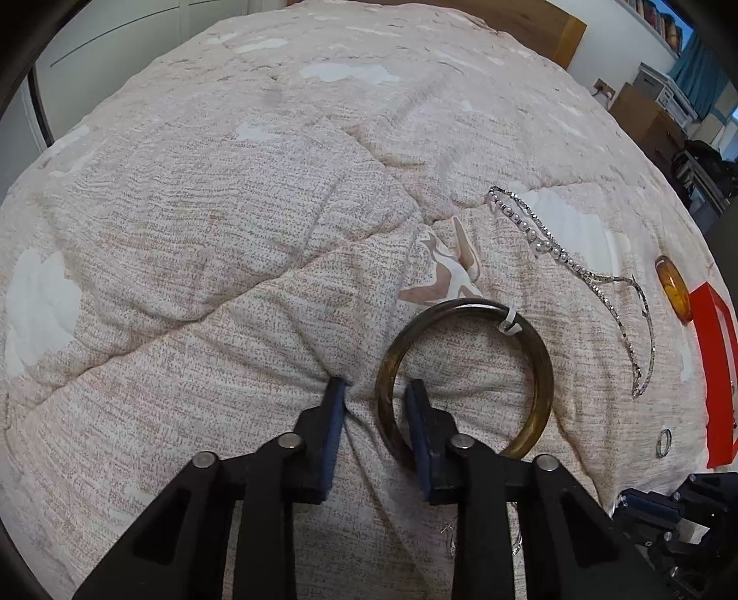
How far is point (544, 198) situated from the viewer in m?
0.157

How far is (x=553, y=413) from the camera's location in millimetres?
99

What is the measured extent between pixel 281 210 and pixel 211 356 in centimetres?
6.3

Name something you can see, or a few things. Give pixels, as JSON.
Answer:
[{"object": "red jewelry tray", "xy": [712, 350]}, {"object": "wooden headboard", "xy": [544, 18]}, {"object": "dark brown bangle", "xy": [530, 355]}]

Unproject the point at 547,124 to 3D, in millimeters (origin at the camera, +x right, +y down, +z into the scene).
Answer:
(229, -254, 266)

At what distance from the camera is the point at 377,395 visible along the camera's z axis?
0.311ft

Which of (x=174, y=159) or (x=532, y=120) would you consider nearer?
(x=174, y=159)

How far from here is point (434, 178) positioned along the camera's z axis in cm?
13.9

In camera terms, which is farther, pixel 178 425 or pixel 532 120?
pixel 532 120

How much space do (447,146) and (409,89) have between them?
4.36 inches

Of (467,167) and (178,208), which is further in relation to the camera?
(467,167)

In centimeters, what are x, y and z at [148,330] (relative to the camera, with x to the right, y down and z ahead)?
(-8.5, 0.6, 8.1)

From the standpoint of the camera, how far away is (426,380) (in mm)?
102

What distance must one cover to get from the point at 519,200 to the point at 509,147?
0.252ft

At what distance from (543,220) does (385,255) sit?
111 mm

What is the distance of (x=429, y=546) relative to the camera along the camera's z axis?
0.074 m

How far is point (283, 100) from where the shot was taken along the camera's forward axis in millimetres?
165

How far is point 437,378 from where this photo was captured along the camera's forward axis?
102 mm
